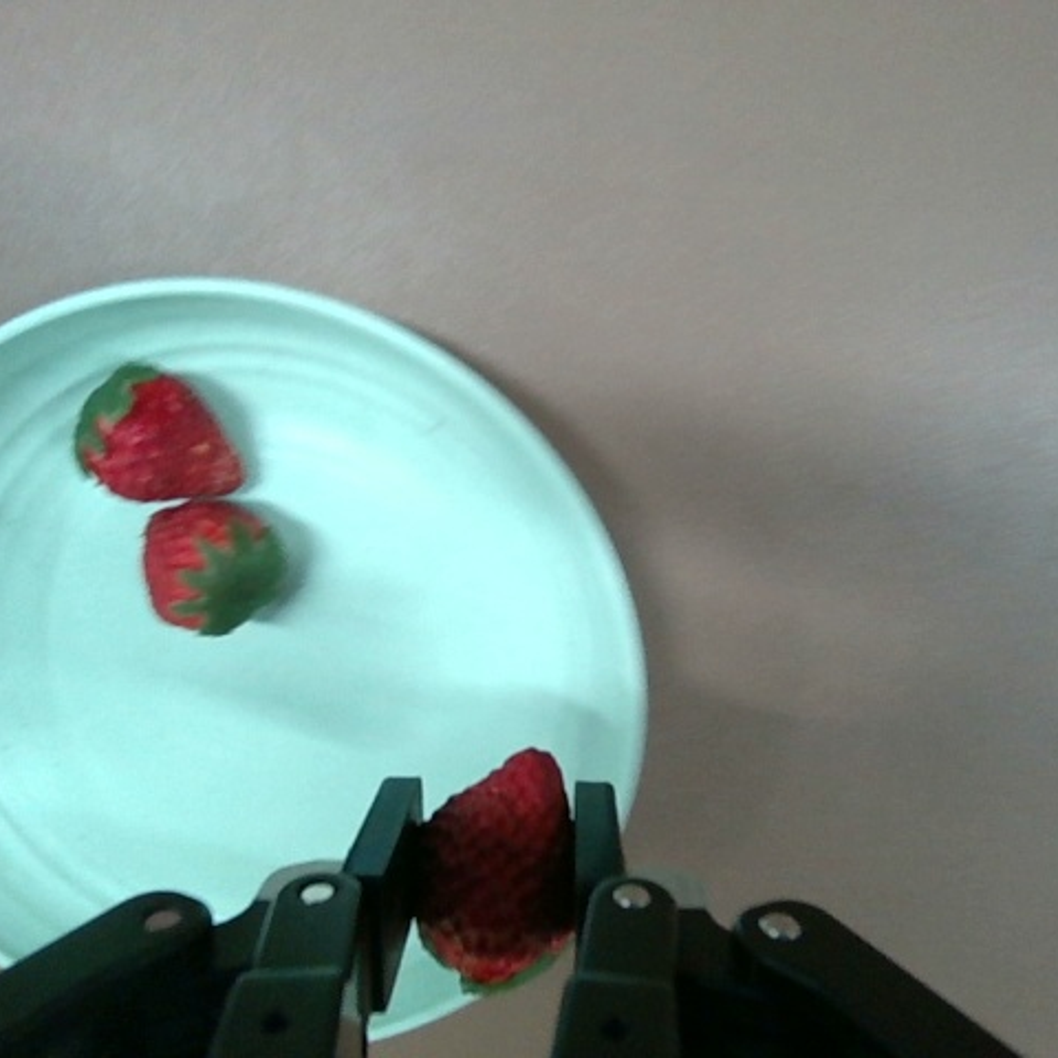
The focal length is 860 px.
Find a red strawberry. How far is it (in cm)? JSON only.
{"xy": [153, 441], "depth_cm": 18.8}
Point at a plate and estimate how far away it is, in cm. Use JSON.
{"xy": [60, 754], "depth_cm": 22.8}
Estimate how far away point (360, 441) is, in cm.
20.7
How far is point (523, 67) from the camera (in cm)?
19.6
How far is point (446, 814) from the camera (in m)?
0.145
